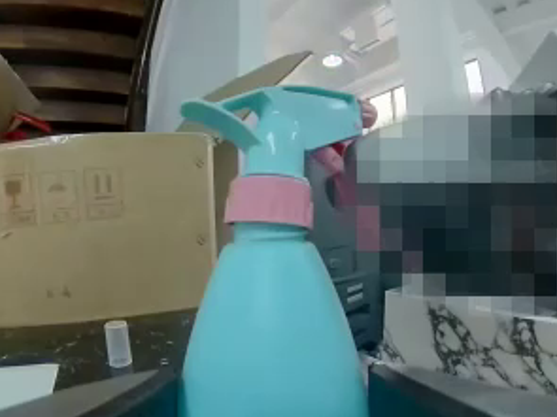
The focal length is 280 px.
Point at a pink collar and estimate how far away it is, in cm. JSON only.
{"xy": [269, 199], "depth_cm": 8.1}
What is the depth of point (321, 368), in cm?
7.1
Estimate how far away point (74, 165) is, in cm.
33.2
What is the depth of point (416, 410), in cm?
6.1
